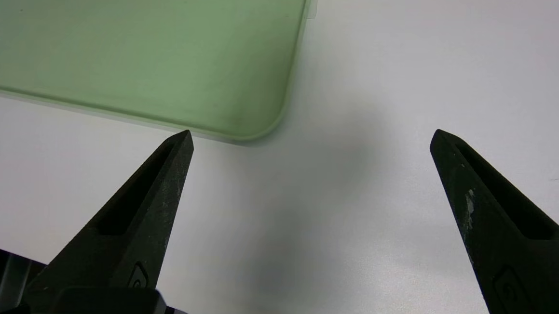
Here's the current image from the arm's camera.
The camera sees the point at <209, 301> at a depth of 244 mm.
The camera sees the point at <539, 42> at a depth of 215 mm.
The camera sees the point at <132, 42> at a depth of 282 mm.
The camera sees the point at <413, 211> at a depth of 220 mm.
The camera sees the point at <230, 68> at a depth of 259 mm.
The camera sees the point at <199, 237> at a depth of 251 mm.
